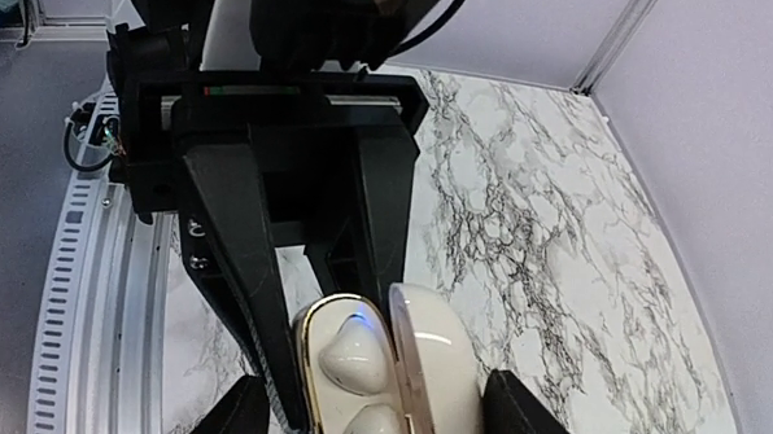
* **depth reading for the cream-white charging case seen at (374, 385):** 0.093m
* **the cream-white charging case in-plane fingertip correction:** left: 0.001m, up: 0.003m
